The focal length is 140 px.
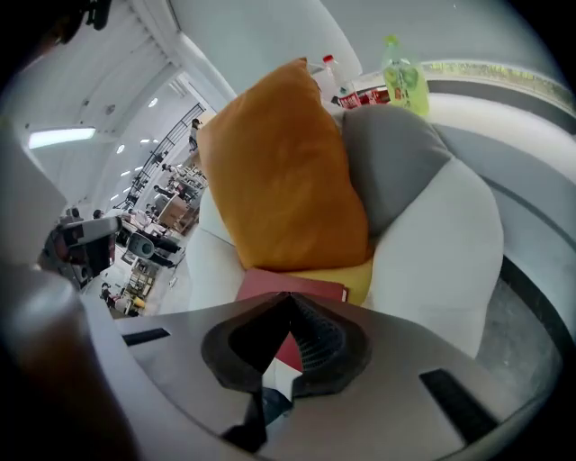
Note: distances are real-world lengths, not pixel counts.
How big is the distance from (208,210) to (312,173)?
410 millimetres

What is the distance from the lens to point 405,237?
0.215m

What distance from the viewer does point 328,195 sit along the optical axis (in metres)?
0.269

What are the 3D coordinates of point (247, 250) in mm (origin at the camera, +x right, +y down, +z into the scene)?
(-111, 67, 374)

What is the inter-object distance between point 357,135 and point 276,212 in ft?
0.881

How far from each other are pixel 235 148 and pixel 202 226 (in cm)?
36.3

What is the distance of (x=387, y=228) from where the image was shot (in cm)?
28.2

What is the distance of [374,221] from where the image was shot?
0.298 meters

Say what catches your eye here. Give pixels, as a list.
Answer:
- book [262,282]

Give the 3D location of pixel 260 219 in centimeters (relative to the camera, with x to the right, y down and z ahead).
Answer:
(-6.5, -1.9, 32.5)

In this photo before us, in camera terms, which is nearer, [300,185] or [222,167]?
[300,185]

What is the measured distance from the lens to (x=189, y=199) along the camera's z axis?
377.1 cm

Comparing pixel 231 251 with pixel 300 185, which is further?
pixel 231 251

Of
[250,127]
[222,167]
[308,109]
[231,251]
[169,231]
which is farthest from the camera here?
[169,231]

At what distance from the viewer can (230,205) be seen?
0.345 m

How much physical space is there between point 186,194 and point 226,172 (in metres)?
4.674

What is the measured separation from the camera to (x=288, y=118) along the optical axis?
23.0cm

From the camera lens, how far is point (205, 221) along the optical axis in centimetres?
48.6
